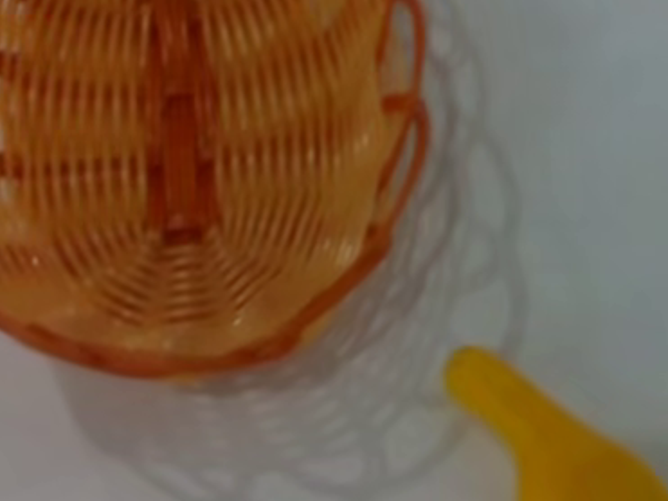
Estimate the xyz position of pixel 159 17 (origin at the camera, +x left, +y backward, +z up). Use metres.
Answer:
(0.048, -0.297, 0.064)

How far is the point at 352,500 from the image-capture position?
23.3 centimetres

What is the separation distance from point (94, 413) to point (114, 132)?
0.245 feet

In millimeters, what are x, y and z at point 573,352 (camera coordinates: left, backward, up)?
(-53, -244, -23)

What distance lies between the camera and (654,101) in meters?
0.28

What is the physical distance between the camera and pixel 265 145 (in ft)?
0.89

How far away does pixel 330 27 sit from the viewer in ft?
0.91

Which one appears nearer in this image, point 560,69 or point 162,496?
point 162,496

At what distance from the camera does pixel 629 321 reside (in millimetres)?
247

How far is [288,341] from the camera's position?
0.699 feet

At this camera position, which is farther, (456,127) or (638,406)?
(456,127)

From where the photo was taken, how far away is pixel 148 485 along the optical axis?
9.44 inches

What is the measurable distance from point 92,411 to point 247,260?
0.05 m

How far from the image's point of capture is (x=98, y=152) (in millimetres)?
277

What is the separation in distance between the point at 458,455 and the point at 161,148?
0.354 ft

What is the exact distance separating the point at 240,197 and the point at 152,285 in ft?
0.10

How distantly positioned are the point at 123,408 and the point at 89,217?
48 mm

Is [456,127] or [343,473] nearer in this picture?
[343,473]

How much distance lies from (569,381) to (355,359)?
0.156 ft

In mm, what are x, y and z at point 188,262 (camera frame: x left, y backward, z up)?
(35, -258, -3)

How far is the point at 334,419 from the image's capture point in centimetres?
24.3
